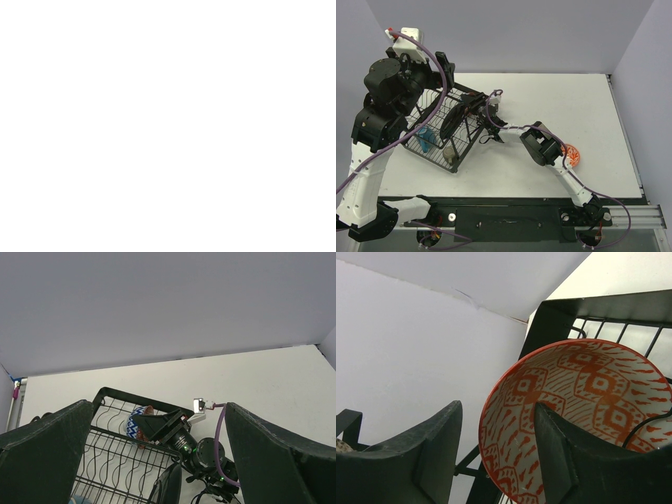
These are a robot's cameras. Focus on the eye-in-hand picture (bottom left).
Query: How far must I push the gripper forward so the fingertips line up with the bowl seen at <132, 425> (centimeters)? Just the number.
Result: 19.1
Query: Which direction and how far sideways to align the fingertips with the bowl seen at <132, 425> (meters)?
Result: left: 0.080
